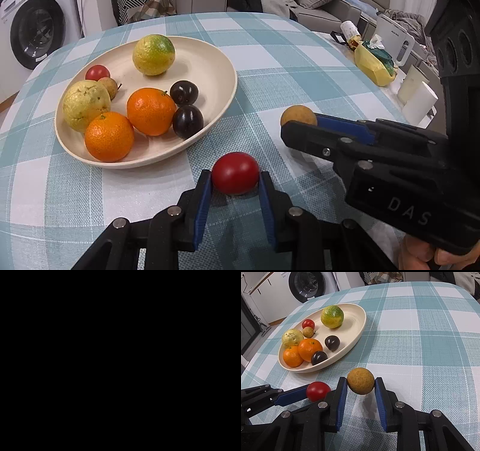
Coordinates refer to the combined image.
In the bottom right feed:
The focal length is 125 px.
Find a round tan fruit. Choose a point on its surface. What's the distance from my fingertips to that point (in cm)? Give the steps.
Where the fingertips would meet: pixel (361, 385), depth ≈ 12.9 cm
Round tan fruit: pixel (360, 380), depth ≈ 11.1 cm
Ahead = object depth - fingertip depth = 11.1 - 12.9 = -1.8 cm
Right of the fingertips ≈ -0.1 cm
Down from the fingertips ≈ -1.0 cm
Total distance = √(ahead² + right² + down²) = √((-1.8)² + (-0.1)² + (-1.0)²) = 2.1 cm
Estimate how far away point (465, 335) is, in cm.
15.1
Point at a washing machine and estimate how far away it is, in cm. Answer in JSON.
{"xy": [305, 279], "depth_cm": 125.4}
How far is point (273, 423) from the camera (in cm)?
5.3
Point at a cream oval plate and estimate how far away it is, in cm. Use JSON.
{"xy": [356, 336], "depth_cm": 17.6}
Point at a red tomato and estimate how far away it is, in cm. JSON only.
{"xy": [317, 390], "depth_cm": 13.3}
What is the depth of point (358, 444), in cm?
10.2
